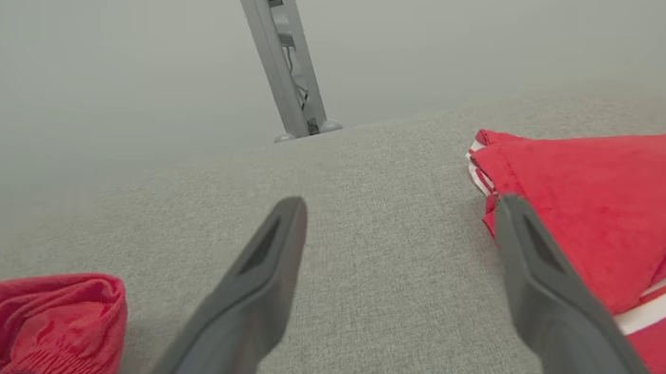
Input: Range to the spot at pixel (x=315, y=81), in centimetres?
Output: 75.3
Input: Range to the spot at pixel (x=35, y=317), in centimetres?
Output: 25.4
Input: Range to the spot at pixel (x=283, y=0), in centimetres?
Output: 68.5
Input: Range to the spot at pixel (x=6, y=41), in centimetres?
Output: 69.4
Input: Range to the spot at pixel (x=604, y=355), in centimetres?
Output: 6.4
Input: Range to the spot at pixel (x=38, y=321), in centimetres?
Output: 25.1
